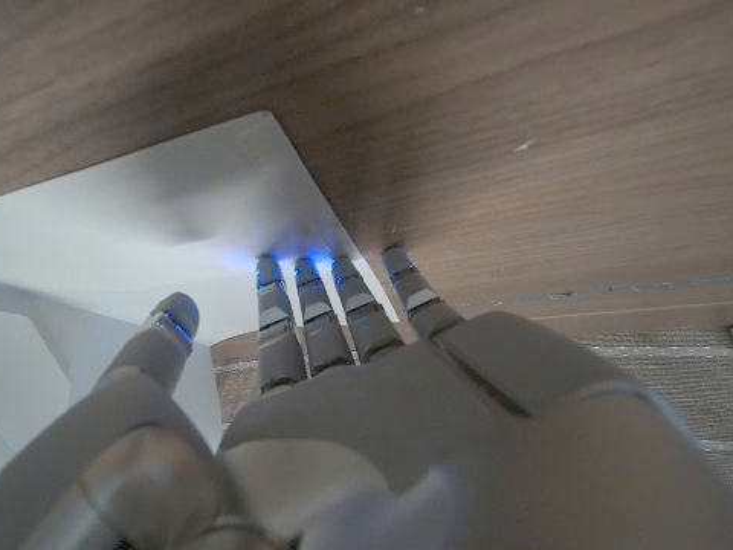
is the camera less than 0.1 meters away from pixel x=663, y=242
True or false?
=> False
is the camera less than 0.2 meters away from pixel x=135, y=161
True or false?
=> True
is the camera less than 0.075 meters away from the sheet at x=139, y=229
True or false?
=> False
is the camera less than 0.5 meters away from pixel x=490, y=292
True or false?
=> True
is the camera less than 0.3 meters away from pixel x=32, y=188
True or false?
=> True
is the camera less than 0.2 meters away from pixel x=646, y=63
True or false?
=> True
